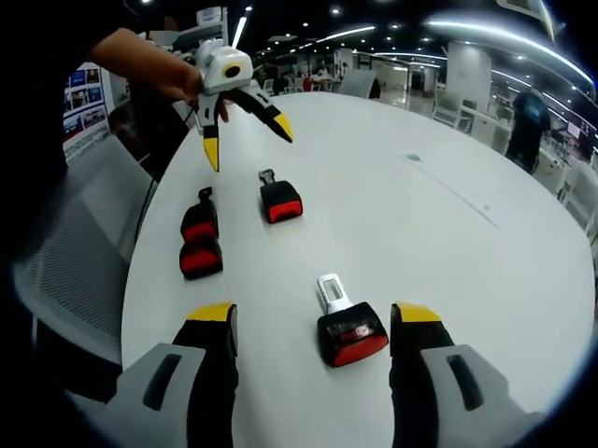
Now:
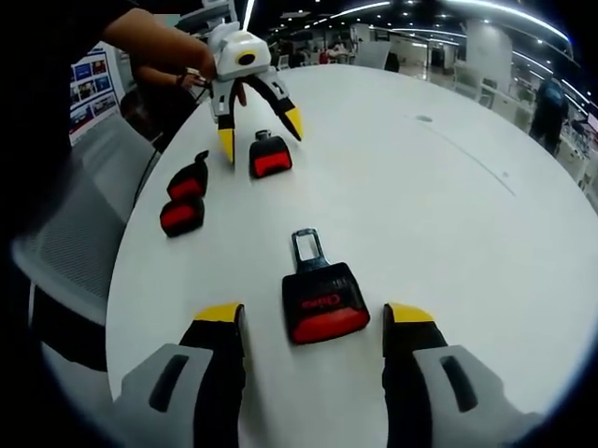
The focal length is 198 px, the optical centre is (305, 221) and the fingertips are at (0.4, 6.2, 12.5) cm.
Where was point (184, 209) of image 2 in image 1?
[204, 254]
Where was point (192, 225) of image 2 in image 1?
[213, 269]
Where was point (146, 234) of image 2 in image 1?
[156, 272]
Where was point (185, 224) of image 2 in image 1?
[206, 269]
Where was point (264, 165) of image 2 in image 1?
[277, 212]
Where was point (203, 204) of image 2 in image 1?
[219, 247]
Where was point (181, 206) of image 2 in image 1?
[200, 251]
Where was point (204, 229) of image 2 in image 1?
[224, 272]
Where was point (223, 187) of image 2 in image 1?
[237, 230]
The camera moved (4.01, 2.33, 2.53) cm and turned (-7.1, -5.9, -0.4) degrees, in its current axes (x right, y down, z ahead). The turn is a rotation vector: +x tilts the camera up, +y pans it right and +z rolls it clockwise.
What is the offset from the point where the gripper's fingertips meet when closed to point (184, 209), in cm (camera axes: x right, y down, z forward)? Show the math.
In image 1: (204, 254)
Lens distortion: too large to triangulate
Estimated depth ≈ 18.2 cm
Right of the camera ≈ -12.8 cm
Down from the camera ≈ -1.3 cm
Offset = (right, down, depth) − fingertips = (-12.8, -1.3, 18.2) − (0.4, 6.2, 12.5) = (-13.2, -7.5, 5.7) cm
Between the fingers? no
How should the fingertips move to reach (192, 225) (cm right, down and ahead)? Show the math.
In image 1: (213, 269)
Lens distortion: too large to triangulate
Estimated depth ≈ 19.1 cm
Right of the camera ≈ -12.2 cm
Down from the camera ≈ 0.4 cm
Offset = (right, down, depth) − fingertips = (-12.2, 0.4, 19.1) − (0.4, 6.2, 12.5) = (-12.6, -5.8, 6.6) cm
Between the fingers? no
